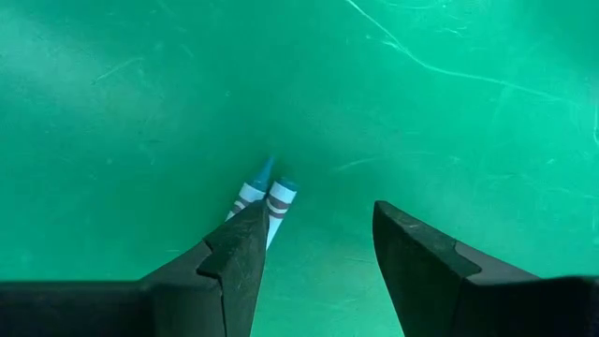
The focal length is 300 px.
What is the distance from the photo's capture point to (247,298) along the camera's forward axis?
79mm

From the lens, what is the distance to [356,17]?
11.8 cm

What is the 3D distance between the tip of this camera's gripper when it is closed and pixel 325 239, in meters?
0.019

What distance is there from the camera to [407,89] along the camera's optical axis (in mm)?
122

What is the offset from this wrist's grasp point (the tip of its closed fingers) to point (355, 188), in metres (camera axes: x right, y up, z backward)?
(0.013, 0.010, -0.015)

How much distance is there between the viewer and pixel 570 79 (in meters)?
0.129

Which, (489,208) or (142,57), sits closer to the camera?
(142,57)

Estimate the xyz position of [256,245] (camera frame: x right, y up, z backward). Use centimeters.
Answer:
(-1.2, -2.3, -8.7)

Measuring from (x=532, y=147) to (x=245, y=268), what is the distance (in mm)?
132

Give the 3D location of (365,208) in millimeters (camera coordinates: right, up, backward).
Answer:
(28, -17, -125)

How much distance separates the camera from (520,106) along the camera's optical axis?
0.421 feet

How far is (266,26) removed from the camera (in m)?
0.114

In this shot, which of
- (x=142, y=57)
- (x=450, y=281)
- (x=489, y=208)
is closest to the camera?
(x=450, y=281)

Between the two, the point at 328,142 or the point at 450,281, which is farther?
the point at 328,142

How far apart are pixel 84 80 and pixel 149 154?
0.113ft

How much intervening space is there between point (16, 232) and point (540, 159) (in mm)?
213

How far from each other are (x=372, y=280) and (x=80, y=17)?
15.0cm

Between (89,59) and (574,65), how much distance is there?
0.637ft

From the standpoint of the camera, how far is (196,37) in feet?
0.367

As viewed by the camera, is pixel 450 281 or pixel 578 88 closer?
pixel 450 281

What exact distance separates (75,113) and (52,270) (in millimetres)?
60

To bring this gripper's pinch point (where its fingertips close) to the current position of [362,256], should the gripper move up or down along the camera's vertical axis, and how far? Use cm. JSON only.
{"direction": "down", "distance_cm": 1.9}

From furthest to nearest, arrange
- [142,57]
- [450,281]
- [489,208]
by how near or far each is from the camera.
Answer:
[489,208], [142,57], [450,281]

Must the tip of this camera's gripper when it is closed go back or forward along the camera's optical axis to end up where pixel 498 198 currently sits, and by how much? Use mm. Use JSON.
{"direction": "forward", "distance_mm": 22}

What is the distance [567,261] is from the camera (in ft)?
0.454

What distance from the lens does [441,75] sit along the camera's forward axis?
0.123 metres

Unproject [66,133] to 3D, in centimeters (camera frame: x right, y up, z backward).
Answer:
(-8.4, 1.2, -11.0)
